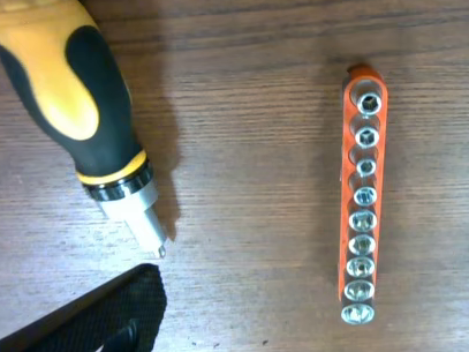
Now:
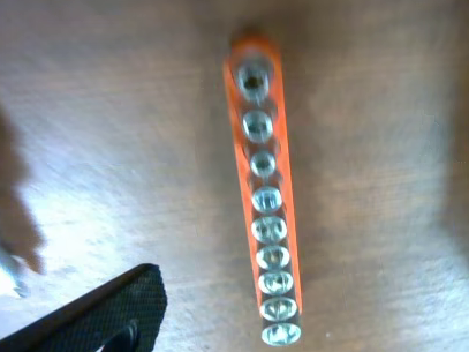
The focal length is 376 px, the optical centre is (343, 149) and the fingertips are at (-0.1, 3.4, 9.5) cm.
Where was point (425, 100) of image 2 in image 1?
out of view
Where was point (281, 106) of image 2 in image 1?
[383, 123]
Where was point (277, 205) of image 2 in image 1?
[371, 201]
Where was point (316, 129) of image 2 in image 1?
[404, 143]
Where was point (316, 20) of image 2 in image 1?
[413, 60]
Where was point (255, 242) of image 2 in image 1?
[347, 231]
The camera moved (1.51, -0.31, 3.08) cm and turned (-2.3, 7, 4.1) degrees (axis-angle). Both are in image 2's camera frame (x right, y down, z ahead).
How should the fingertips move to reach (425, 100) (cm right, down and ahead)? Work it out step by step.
Same point in image 1: out of view, so can't triangulate
Depth ≈ 13.1 cm
Right of the camera = (x - centre x) * depth / focal length = (425 - 343) * 13.1 / 376 = 2.9 cm
Down from the camera = (y - centre y) * depth / focal length = (100 - 149) * 13.1 / 376 = -1.7 cm
Offset = (right, down, depth) - fingertips = (2.9, -1.7, 13.1) - (-0.1, 3.4, 9.5) = (3.0, -5.1, 3.6) cm
Between the fingers? no
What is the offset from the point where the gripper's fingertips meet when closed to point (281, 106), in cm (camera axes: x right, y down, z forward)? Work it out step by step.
Same point in image 1: (383, 123)
Lens distortion: small
With the camera's turn undone = (383, 123) rotated by (2.3, -7, -4.1) degrees = (335, 107)
Disparity in x = 335 - 281 = 54 px
Pixels from centre = 335 - 343 = -8 px
Depth = (focal length * move right - pixels from centre * move ahead) / disparity = (376 * 1.51 - (-8) * 3.08) / 54 = (567.76 - (-24.64)) / 54 = 592.4 / 54 = 11.0 cm
Right of the camera = (x - centre x) * depth / focal length = (281 - 343) * 11.0 / 376 = -1.8 cm
Down from the camera = (y - centre y) * depth / focal length = (106 - 149) * 11.0 / 376 = -1.3 cm
Offset = (right, down, depth) - fingertips = (-1.8, -1.3, 11.0) - (-0.1, 3.4, 9.5) = (-1.7, -4.7, 1.5) cm
Between the fingers? no
